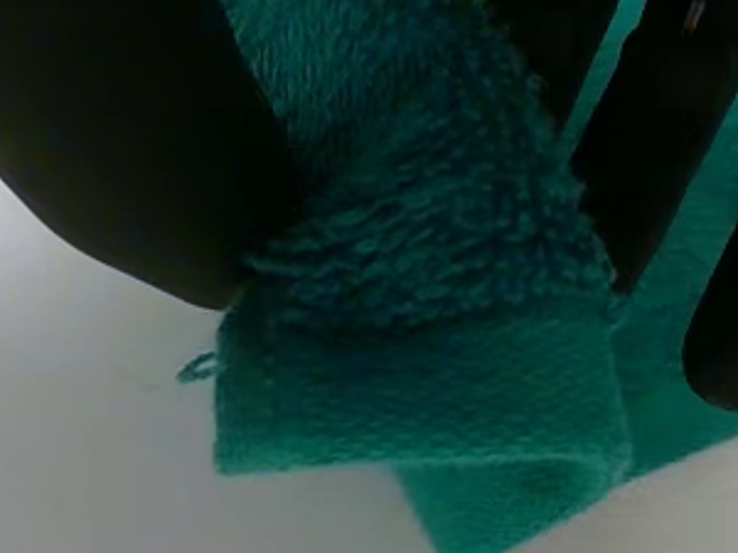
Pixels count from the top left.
What depth would a depth sensor at the camera report for pixel column 8, row 502?
Options: 15.2 in | 25.2 in | 9.2 in

9.2 in

distance from camera to pixel column 227, row 517?
Options: 15.5 in | 3.3 in | 5.5 in | 9.2 in

9.2 in

What's the distance from my viewpoint to pixel column 70, row 394?
Options: 9.4 in | 4.4 in | 2.1 in | 1.0 in

9.4 in

What's the depth to pixel column 195, row 549?
Options: 1.9 in | 9.2 in | 4.2 in

9.2 in

